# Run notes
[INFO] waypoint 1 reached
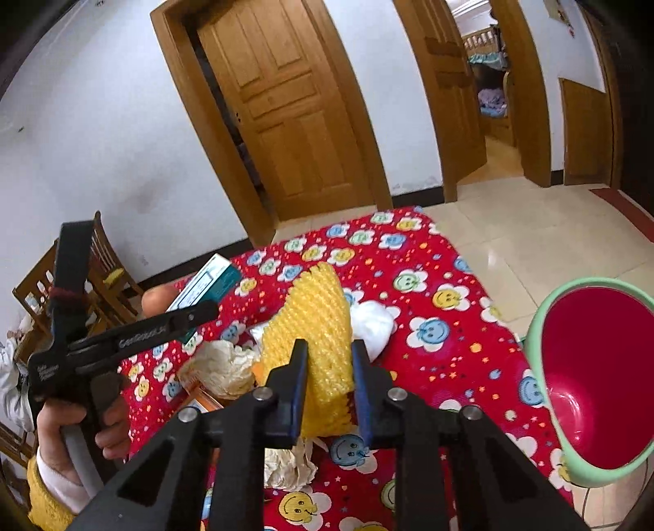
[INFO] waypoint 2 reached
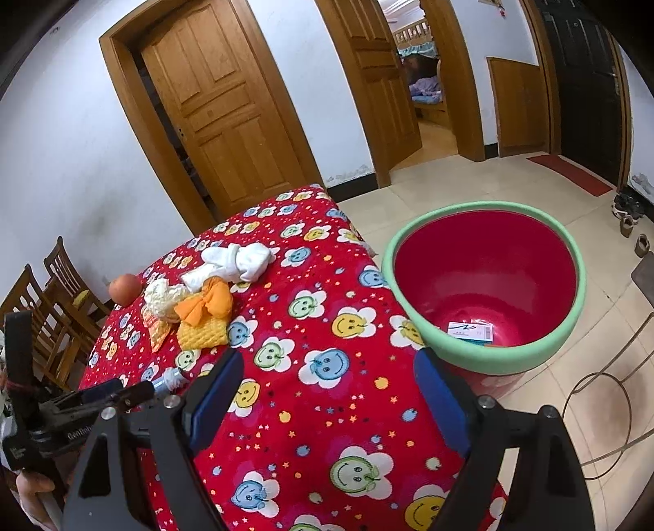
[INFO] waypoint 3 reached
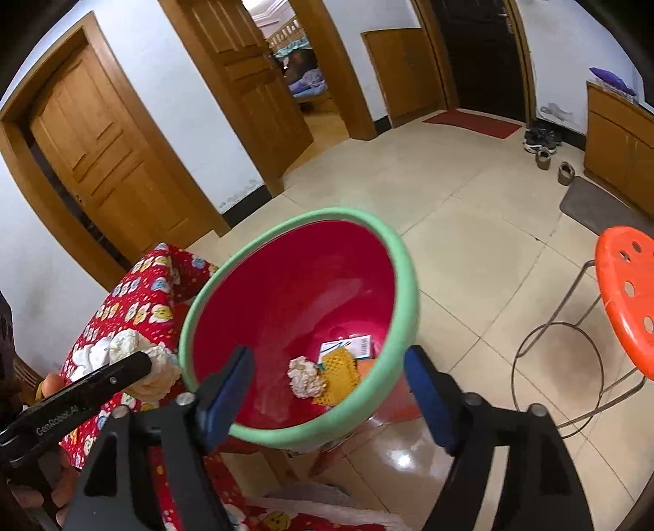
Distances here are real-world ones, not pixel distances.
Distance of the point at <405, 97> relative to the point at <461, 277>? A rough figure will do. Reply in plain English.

About 1.8m.

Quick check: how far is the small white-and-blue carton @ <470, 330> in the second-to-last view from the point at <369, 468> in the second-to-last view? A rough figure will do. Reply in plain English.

Best guess: 0.4m.

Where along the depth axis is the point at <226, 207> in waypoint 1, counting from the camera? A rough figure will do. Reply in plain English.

1.5m.

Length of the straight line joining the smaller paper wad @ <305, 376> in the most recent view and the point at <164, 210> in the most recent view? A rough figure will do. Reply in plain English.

Straight line: 1.7m.

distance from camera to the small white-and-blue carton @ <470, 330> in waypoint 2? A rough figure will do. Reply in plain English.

The camera is 0.4m from the small white-and-blue carton @ <470, 330> in waypoint 2.

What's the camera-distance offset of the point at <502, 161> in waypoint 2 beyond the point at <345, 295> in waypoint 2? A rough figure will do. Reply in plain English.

That's about 1.2m.

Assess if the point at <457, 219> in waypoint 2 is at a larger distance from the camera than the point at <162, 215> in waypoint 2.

no

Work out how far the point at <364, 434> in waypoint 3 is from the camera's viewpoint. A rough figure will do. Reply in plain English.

I'd say 0.6m.

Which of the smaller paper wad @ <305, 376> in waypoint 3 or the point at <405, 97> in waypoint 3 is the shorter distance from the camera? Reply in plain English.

The nearer one is the smaller paper wad @ <305, 376> in waypoint 3.

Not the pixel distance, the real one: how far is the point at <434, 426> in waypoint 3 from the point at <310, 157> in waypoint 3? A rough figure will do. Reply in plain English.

The distance is about 2.1m.

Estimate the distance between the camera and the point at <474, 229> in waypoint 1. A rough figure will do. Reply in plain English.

Its depth is about 1.2m.

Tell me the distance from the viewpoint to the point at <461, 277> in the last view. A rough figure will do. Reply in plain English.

Estimated at 0.8m.

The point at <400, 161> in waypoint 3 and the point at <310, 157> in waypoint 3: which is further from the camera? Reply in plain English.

The point at <310, 157> in waypoint 3 sits farther back.

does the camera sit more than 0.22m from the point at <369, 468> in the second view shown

no

